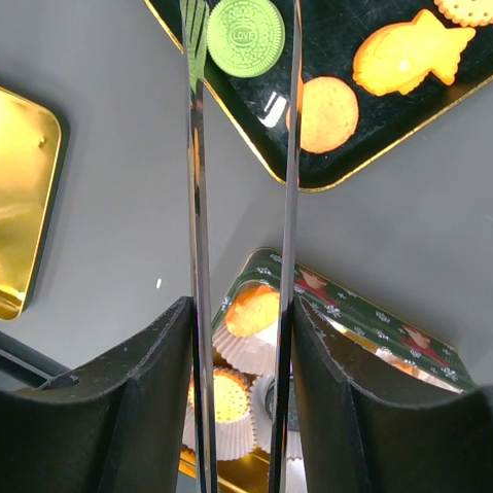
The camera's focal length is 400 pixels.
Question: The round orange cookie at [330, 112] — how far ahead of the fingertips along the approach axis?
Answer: About 0.13 m.

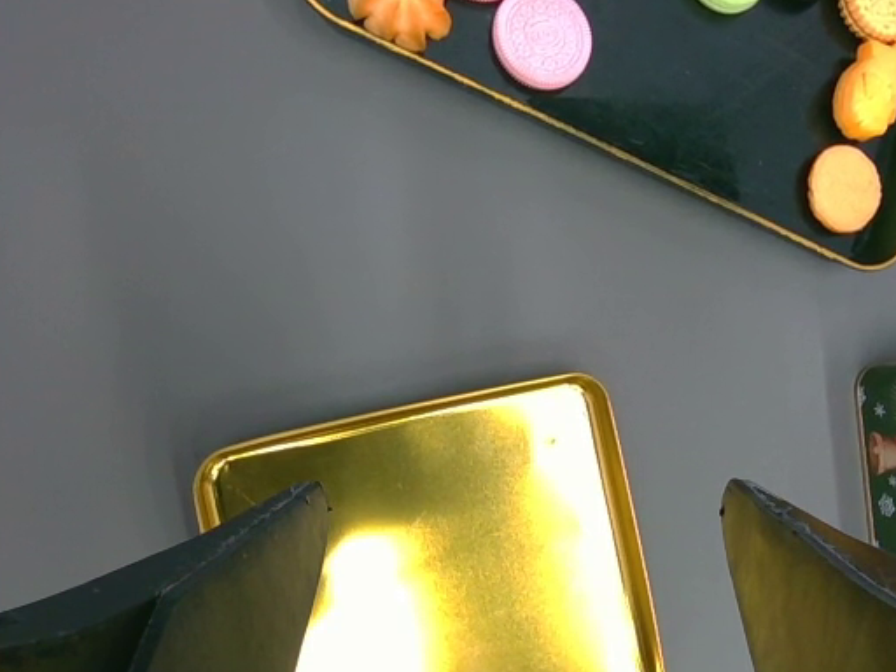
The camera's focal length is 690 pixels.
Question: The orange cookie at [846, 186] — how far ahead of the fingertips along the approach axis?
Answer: About 0.23 m.

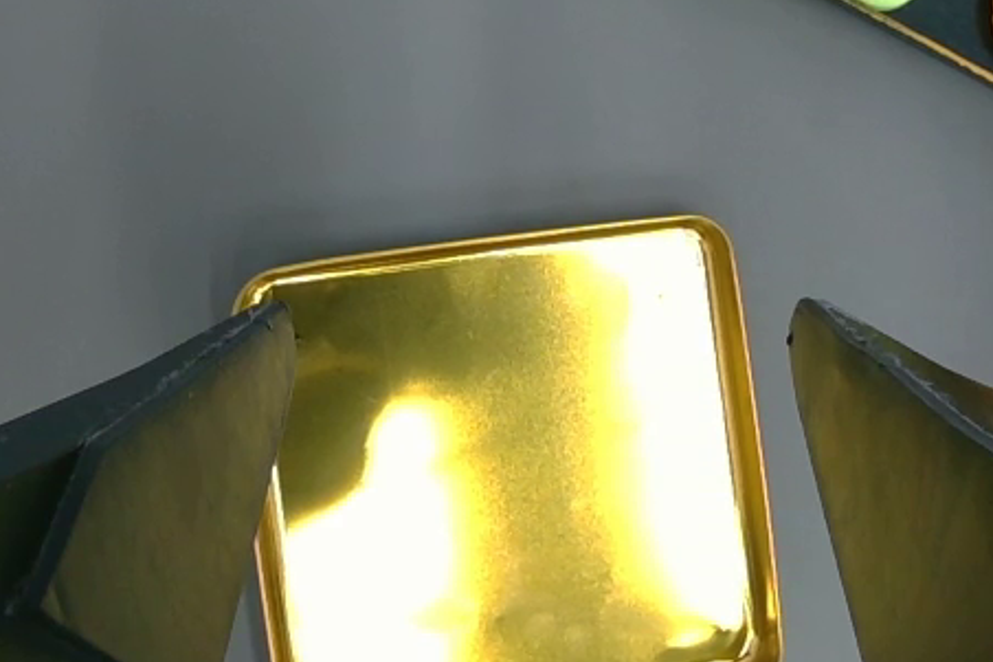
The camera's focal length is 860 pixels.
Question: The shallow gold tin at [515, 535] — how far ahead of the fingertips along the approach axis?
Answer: About 0.03 m.

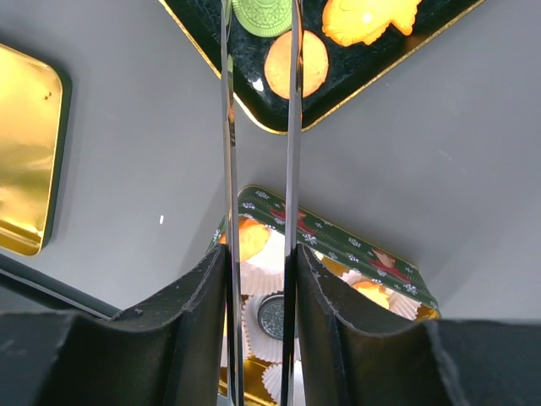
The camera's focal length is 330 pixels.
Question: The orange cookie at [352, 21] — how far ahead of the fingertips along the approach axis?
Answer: About 0.13 m.

